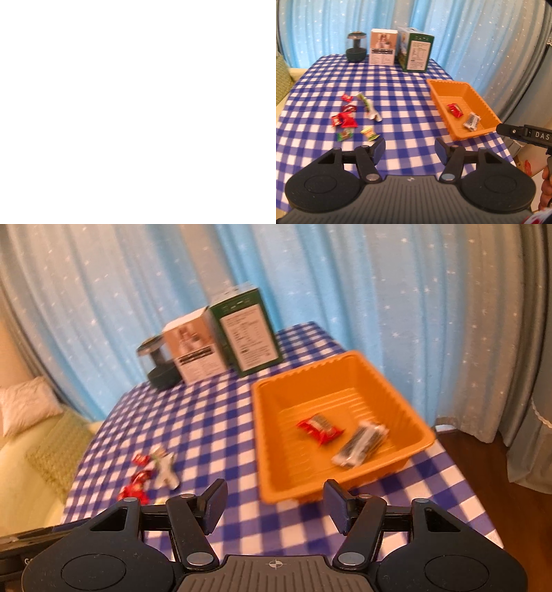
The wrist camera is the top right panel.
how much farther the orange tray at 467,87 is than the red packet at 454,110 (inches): 3.6
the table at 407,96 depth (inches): 19.1
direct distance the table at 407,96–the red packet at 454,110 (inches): 7.2
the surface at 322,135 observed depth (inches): 11.5
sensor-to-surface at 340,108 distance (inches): 14.8
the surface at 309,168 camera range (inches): 2.1
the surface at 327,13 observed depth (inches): 24.7
